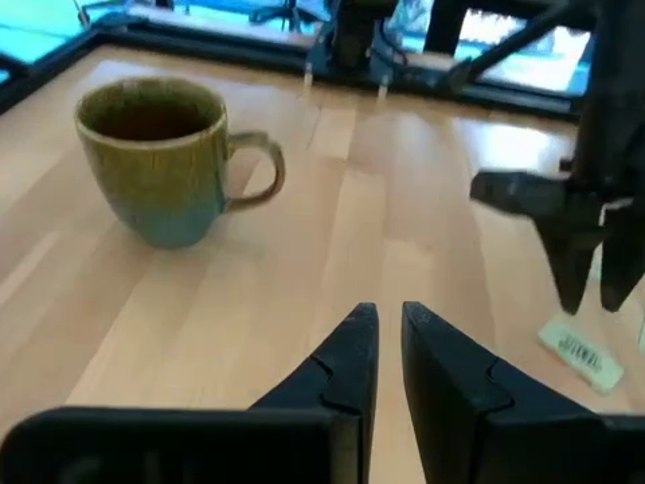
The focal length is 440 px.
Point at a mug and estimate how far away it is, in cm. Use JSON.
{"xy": [161, 145], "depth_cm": 27.7}
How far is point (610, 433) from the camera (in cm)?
3.4
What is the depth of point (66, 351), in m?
0.29
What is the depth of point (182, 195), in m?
0.31
